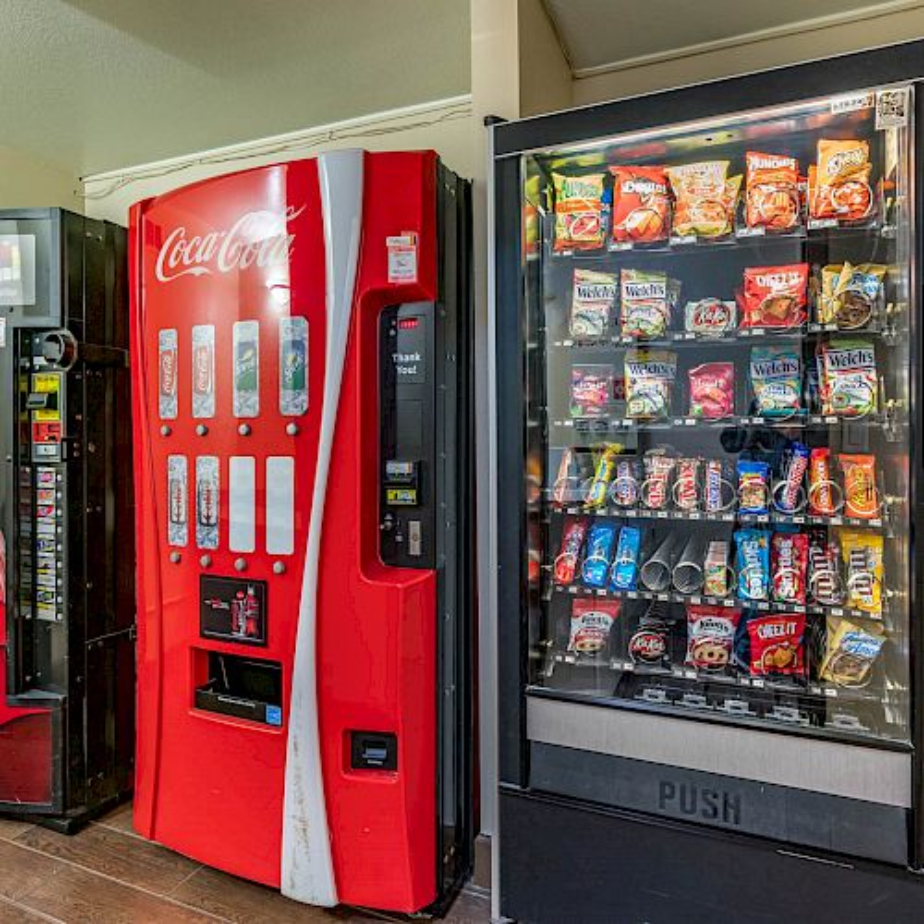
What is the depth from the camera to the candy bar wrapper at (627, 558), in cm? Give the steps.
Edge pixels: (631, 526), (621, 591)
Actual size parallel to the image plane ≈ 16.4 cm
Size in pixels = sqrt((631 - 621)^2 + (591 - 526)^2) = 66 px
Focal length ≈ 700 px
Distance = focal length * actual size / size in pixels = 700 * 16.4 / 66 = 173.9 cm
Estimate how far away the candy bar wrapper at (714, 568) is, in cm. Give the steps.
Edge pixels: (716, 540), (716, 597)
Actual size parallel to the image plane ≈ 13.5 cm
Size in pixels = 597 - 540 = 57 px
Distance = focal length * actual size / size in pixels = 700 * 13.5 / 57 = 165.8 cm
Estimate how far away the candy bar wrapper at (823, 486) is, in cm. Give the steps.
Edge pixels: (816, 447), (823, 516)
Actual size parallel to the image plane ≈ 15.7 cm
Size in pixels = sqrt((823 - 816)^2 + (516 - 447)^2) = 69 px
Distance = focal length * actual size / size in pixels = 700 * 15.7 / 69 = 159.3 cm
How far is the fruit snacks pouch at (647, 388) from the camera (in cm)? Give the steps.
Edge pixels: (650, 349), (650, 419)
Actual size parallel to the image plane ≈ 17.3 cm
Size in pixels = 419 - 349 = 70 px
Distance = focal length * actual size / size in pixels = 700 * 17.3 / 70 = 173.0 cm
